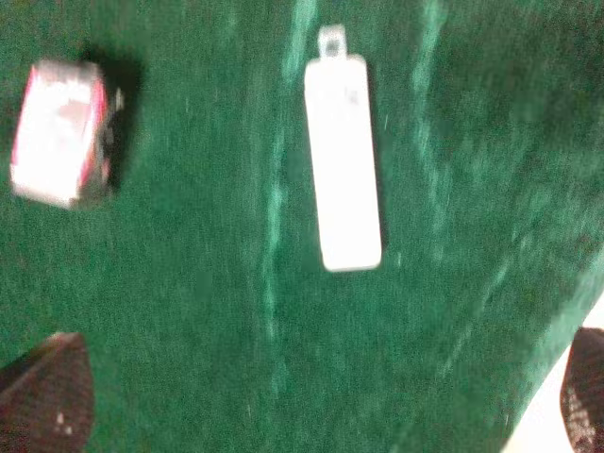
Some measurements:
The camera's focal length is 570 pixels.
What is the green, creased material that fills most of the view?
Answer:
A piece of fabric
From this vantage point, how far off is the spot at <400, 170>? I need it in inches.
Answer:
About 14.1 inches.
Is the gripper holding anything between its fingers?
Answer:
No, the gripper's fingers are apart and not holding anything.
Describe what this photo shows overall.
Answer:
Two objects lie on a dark green, creased fabric surface: a long, narrow white bar with a small tab at one end, and a smaller pale, boxy item with pinkish-red edging. The picture is blurry and overexposed in places. Dark gripper fingertips show at the lower left and lower right edges.
